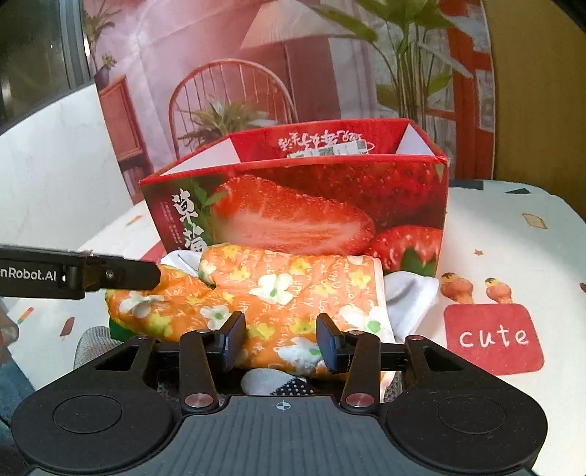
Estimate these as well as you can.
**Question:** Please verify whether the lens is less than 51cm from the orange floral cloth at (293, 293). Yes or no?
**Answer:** yes

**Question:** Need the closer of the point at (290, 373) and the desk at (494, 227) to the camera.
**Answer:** I'd say the point at (290, 373).

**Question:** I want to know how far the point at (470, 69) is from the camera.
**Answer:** 39.5cm.

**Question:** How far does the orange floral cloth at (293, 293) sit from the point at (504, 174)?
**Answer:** Straight line: 64.6cm.

